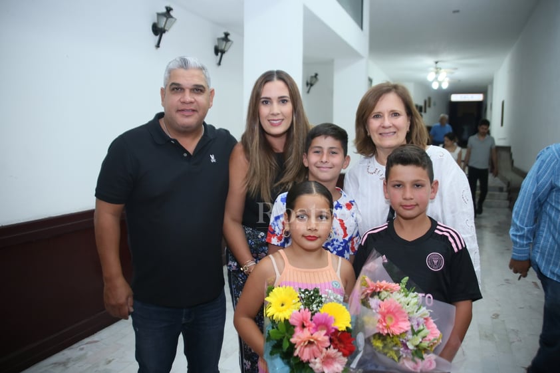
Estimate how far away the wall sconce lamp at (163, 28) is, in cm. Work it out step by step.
Edges: (169, 6), (156, 48)
Real size: about 42.8 cm
Apparent size = sqrt((169 - 156)^2 + (48 - 6)^2) = 44 px
Focal length: about 400 px
Distance from the camera = focal length * real size / apparent size = 400 * 42.8 / 44 = 389.1 cm
